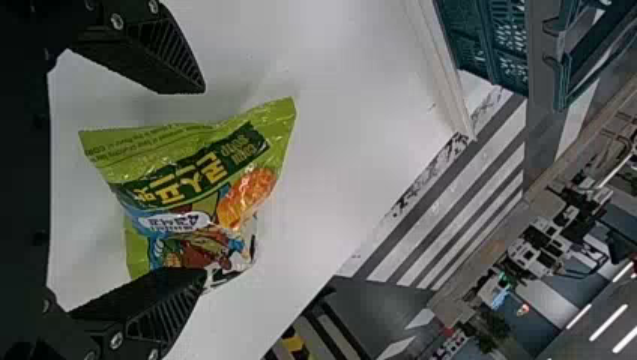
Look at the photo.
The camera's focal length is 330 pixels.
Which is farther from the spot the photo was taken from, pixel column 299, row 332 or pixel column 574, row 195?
pixel column 574, row 195
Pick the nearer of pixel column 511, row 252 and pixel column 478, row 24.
pixel column 478, row 24
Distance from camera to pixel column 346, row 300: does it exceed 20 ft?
No
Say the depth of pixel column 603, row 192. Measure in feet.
24.0
